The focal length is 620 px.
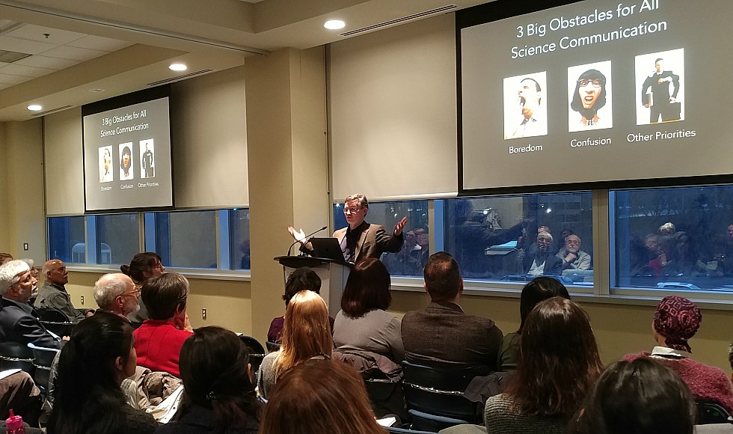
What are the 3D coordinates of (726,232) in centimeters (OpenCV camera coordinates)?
(236, 10, 406)

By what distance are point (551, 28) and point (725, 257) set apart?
1.97 meters

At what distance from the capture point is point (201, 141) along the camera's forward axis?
7.28 metres

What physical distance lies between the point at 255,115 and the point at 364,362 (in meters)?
3.49

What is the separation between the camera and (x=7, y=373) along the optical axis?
2783mm

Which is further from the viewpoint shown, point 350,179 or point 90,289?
point 90,289

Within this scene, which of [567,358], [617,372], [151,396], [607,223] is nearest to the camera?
[617,372]

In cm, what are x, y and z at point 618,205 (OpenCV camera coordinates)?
(183, -8, 450)

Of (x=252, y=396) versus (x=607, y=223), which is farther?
(x=607, y=223)

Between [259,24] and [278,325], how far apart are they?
282 centimetres

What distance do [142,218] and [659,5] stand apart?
258 inches

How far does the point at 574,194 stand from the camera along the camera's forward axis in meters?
4.70

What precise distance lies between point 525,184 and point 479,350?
2086mm

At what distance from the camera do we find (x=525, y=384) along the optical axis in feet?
6.08

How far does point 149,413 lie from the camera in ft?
6.83

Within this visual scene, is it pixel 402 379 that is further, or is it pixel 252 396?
pixel 402 379

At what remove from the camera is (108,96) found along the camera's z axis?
26.5 ft

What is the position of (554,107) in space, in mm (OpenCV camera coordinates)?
(1372, -799, 4527)

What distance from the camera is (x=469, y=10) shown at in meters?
4.95

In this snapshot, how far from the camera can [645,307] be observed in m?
4.18

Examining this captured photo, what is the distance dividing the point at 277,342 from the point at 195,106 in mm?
4509

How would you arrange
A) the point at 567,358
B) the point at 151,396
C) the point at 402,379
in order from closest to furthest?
the point at 567,358 → the point at 151,396 → the point at 402,379

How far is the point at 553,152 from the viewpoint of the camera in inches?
179
